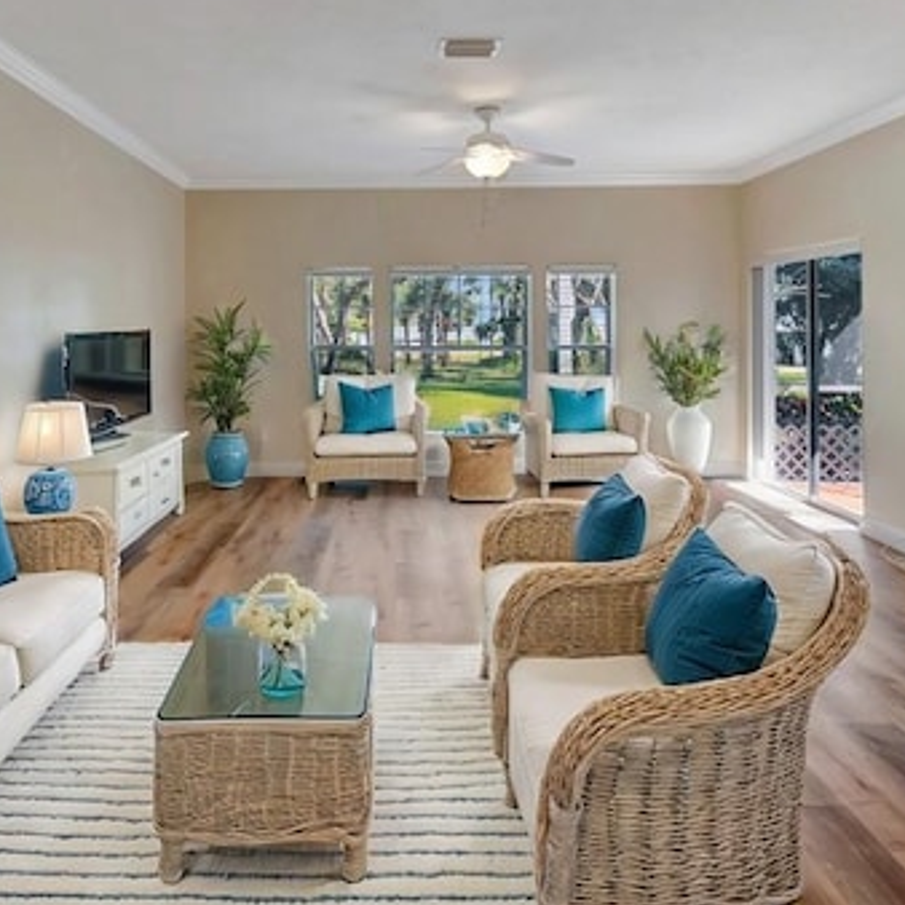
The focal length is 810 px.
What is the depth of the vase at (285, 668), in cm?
226.2
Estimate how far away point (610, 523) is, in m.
2.743
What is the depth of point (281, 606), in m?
2.254
